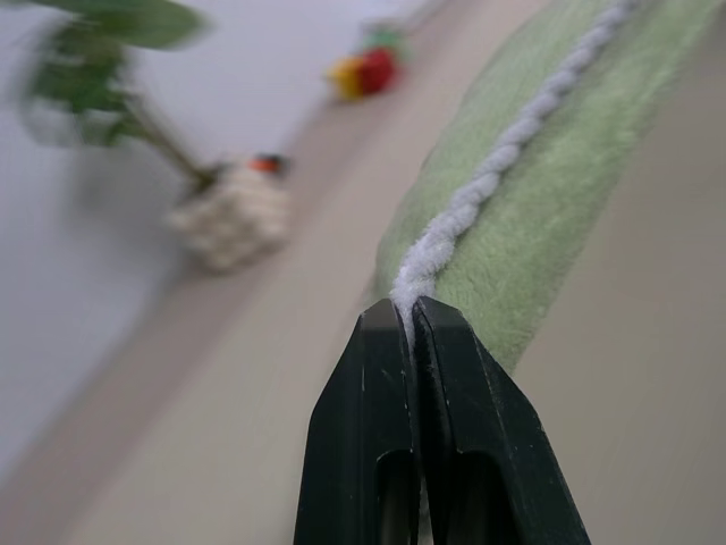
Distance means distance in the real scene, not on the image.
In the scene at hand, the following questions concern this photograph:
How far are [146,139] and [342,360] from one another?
420 mm

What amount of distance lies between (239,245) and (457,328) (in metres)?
0.410

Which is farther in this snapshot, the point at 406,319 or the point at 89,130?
the point at 89,130

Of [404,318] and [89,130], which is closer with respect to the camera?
[404,318]

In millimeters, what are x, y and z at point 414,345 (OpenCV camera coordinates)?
(9, 14, 83)

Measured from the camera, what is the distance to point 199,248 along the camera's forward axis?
0.457 metres

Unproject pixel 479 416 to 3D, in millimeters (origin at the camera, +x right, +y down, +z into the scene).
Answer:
(16, 20, 62)

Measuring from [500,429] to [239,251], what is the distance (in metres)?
0.419

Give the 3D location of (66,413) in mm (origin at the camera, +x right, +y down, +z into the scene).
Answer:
(-305, 144, 447)

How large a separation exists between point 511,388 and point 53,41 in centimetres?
41.1

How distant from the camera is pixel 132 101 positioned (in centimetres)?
39.3

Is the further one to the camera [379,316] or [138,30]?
[138,30]

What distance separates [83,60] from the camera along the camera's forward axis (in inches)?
13.11

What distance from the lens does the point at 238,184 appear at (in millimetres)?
455

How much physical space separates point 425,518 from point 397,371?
2.3cm

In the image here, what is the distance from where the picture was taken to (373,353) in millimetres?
73

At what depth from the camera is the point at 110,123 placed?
0.398 metres

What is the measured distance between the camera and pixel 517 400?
0.066 metres

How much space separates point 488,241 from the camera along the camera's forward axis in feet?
0.342

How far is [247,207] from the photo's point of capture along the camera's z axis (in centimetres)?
45.2

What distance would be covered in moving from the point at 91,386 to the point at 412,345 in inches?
18.96
